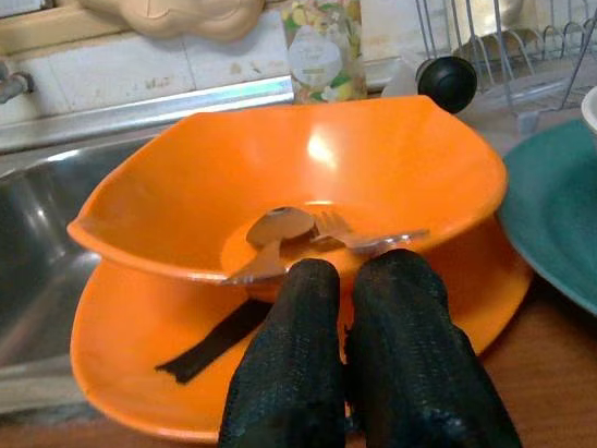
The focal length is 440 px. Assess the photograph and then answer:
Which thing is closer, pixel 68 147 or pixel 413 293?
pixel 413 293

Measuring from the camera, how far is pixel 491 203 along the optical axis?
0.151 m

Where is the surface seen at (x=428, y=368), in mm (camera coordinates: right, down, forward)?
(18, 20, 61)

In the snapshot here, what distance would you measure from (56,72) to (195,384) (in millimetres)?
600

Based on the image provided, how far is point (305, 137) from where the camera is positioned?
29.0cm

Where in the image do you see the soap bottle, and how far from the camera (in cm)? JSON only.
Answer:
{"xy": [323, 37], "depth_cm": 43.9}

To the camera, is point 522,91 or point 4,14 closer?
point 522,91

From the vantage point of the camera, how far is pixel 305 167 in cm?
28.6

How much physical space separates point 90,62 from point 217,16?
19.5 centimetres

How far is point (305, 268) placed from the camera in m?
0.093

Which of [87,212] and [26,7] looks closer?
[87,212]

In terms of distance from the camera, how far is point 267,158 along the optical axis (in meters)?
0.289

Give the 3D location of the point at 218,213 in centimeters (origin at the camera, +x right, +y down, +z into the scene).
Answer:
(-4.9, -0.7, 26.9)

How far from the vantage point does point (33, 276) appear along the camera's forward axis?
0.554 m

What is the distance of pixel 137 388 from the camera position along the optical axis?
0.167 meters

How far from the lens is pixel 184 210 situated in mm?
253

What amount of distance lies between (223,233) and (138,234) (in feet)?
0.212

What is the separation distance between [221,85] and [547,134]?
1.471ft
